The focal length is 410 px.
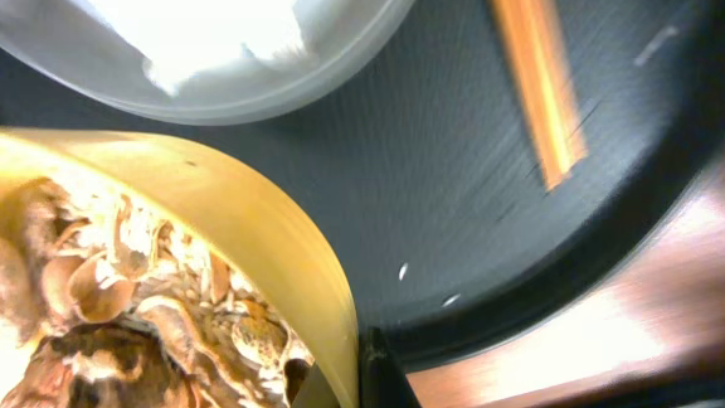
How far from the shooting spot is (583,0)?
174 millimetres

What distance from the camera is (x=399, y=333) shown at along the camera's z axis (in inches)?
9.08

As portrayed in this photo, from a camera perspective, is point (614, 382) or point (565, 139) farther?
point (614, 382)

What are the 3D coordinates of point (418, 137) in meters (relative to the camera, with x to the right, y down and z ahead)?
(0.026, -0.031, 0.191)

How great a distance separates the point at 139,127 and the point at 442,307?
0.18 meters

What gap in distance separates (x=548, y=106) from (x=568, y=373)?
0.17 meters

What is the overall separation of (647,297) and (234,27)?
0.27 metres

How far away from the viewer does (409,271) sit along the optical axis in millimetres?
218

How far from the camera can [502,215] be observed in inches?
8.27

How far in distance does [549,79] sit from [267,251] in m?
0.16

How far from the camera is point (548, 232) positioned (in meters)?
0.22

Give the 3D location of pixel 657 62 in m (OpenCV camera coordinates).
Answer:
(0.136, -0.065, 0.186)

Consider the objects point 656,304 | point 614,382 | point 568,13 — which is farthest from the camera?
point 614,382

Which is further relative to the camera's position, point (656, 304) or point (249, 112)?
point (656, 304)

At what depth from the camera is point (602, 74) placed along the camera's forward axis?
0.612 ft

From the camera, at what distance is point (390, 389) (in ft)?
0.21

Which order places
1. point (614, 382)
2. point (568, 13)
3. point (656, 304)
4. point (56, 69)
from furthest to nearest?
point (614, 382) → point (656, 304) → point (568, 13) → point (56, 69)

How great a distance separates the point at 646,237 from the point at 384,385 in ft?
0.64

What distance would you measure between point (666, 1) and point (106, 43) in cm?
23.5

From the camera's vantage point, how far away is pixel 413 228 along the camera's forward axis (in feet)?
0.68

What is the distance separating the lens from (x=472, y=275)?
22.2 cm

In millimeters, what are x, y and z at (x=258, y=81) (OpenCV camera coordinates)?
(-42, -50, 165)

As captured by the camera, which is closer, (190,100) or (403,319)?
(190,100)
